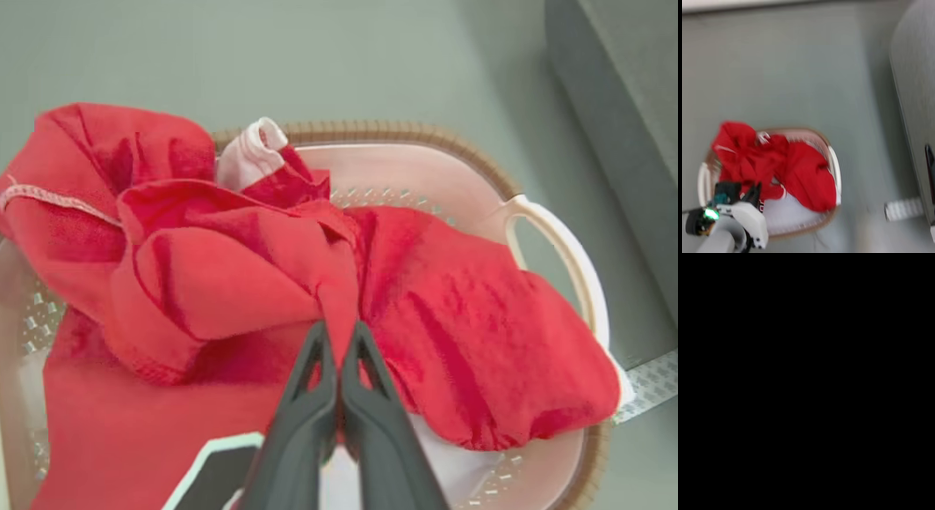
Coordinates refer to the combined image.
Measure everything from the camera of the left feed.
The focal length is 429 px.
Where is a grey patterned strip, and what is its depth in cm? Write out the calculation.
Position in the image: (658, 375)
Edge pixels: (640, 364), (658, 405)
Span in pixels = sqrt((658 - 640)^2 + (405 - 364)^2) = 45 px
Real span: about 4.4 cm
Depth = focal length * real span / span in pixels = 429 * 4.4 / 45 = 41.9 cm
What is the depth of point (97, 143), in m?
0.186
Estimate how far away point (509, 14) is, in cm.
55.4
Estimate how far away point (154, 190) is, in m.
0.160
